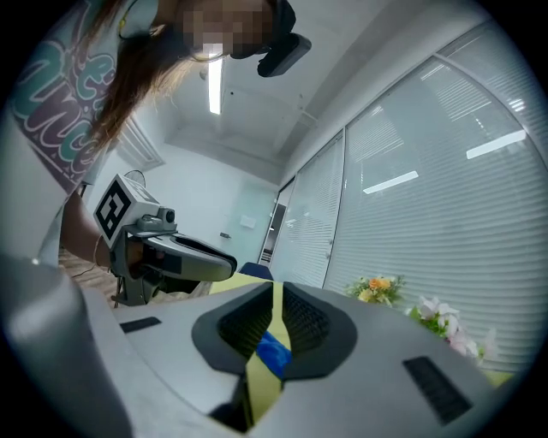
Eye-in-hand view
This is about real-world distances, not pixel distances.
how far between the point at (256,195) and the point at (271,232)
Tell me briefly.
Approximately 0.88 meters.
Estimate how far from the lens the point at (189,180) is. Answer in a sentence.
The camera is 2.40 meters from the point at (189,180).
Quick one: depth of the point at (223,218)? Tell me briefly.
2.50 meters.
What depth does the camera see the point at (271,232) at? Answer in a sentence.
It's roughly 2.76 meters from the lens.
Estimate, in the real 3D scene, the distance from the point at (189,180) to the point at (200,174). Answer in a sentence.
It's about 0.27 meters.
